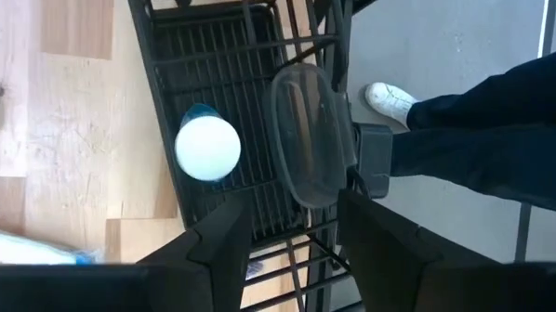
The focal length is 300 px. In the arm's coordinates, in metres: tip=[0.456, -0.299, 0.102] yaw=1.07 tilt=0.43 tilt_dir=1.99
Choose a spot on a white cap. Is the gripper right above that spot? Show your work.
White cap: pixel (206, 141)
Where the gripper would land: (248, 174)
Gap right in the image ≈ -0.033 m
Gap up in the image ≈ 0.021 m
Image right, in the arm's axes = (cos(yaw), sin(yaw)) = (cos(1.07), sin(1.07)) = (0.480, 0.877)
Image up, in the arm's axes = (-sin(yaw), cos(yaw)) = (-0.877, 0.480)
Move = gap right · image right + gap up · image up = -0.033 · (0.480, 0.877) + 0.021 · (-0.877, 0.480) = (-0.034, -0.019) m
Target = tip + move = (0.456, -0.299) + (-0.034, -0.019) = (0.422, -0.318) m
Distance to move = √((-0.034)² + (-0.019)²) = 0.039 m
Lined up (within 0.02 m)? 0.039 ≥ 0.02, so no
